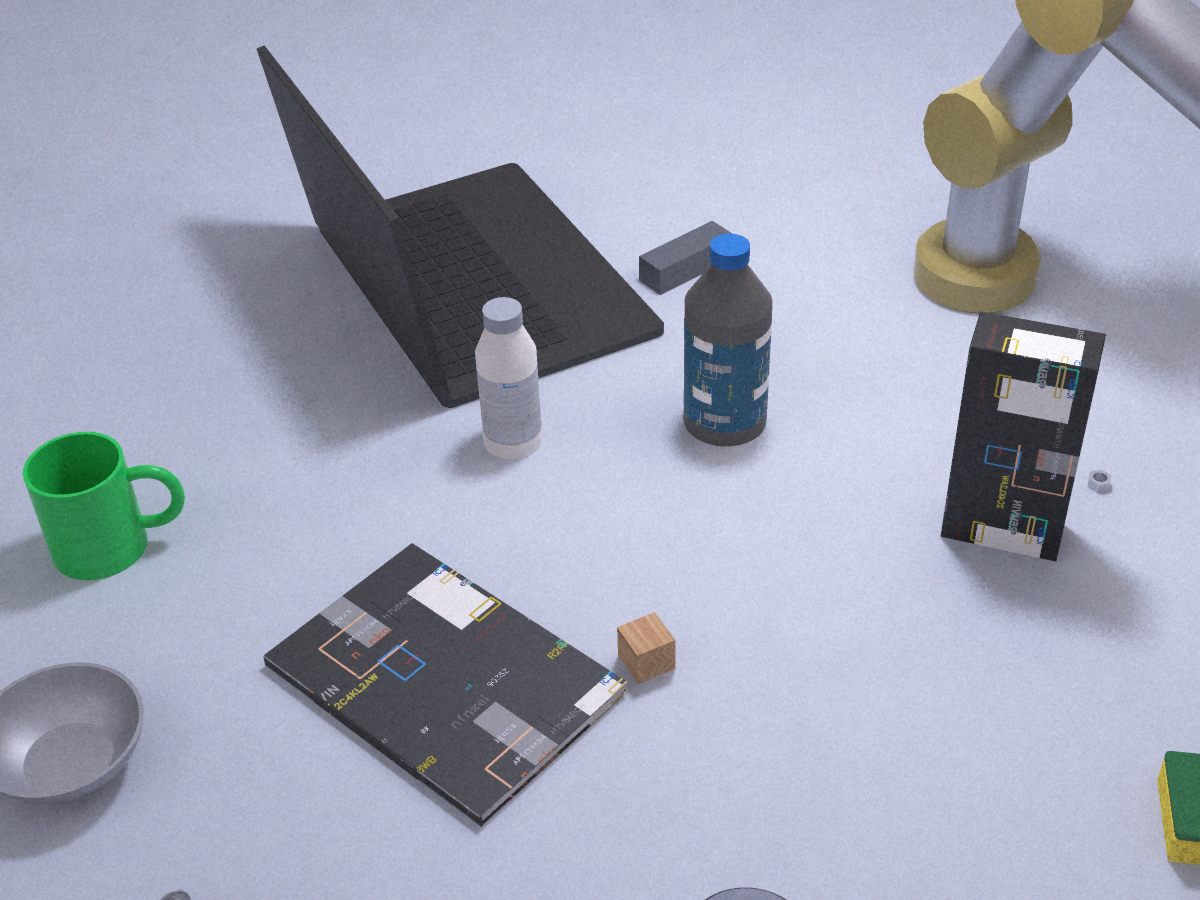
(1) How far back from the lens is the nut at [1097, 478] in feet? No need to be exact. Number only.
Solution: 4
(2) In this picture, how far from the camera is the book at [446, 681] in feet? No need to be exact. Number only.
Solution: 4
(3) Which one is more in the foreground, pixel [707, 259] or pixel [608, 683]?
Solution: pixel [608, 683]
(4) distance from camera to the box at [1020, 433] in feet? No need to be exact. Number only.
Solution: 4
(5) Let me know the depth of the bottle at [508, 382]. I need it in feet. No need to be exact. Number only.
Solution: 4
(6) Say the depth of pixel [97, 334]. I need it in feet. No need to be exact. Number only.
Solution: 5
